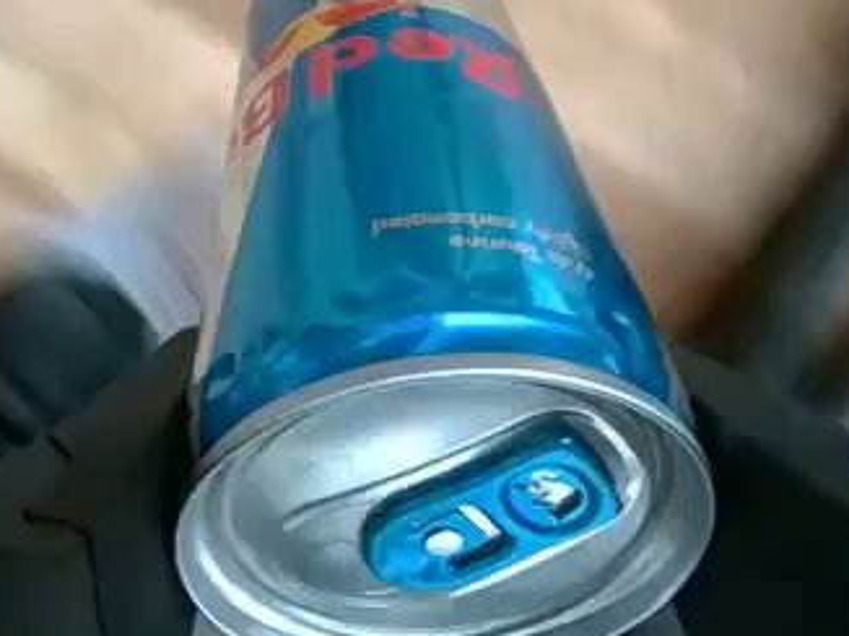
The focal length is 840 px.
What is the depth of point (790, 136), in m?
0.30
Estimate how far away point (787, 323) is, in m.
0.29
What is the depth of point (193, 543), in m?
0.08
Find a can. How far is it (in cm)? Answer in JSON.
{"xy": [445, 520], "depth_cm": 7.7}
